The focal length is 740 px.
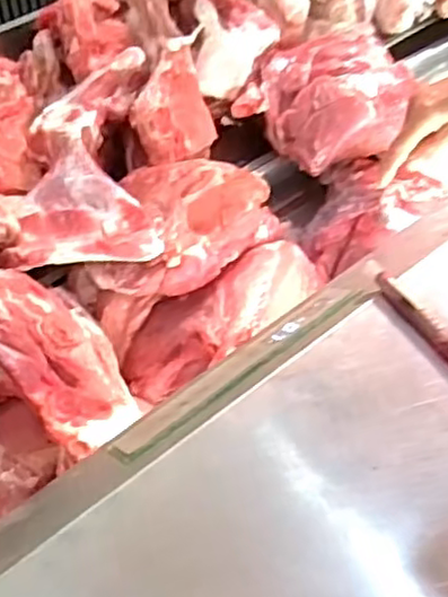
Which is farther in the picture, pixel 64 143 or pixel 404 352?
pixel 64 143

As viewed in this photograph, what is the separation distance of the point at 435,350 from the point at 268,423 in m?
0.11

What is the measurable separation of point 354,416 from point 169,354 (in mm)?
315

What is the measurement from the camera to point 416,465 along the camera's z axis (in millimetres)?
394

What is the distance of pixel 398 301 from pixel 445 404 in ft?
0.22

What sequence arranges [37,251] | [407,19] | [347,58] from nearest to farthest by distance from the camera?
[37,251]
[347,58]
[407,19]

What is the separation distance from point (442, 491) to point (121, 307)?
40.9 centimetres

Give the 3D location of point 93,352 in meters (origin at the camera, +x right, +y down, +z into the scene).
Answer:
(-0.115, 0.048, 0.646)

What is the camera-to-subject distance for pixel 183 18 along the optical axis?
0.92 m

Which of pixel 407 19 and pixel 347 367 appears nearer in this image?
pixel 347 367

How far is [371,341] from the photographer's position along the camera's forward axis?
1.423ft

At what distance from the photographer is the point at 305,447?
39.2 cm

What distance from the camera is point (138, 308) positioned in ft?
2.35

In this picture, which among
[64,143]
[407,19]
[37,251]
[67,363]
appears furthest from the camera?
[407,19]

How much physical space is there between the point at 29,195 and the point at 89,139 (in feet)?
0.29

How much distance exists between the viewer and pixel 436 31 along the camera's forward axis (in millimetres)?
1066

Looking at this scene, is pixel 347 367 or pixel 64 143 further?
pixel 64 143

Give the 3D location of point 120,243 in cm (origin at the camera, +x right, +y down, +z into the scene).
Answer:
(-9.7, -5.1, 69.2)

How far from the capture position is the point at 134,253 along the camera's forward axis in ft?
2.27

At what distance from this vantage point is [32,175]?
814 mm

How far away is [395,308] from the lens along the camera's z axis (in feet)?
1.46

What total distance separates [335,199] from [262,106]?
0.14 m

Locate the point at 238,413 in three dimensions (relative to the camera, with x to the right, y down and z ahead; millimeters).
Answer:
(8, 62, 395)
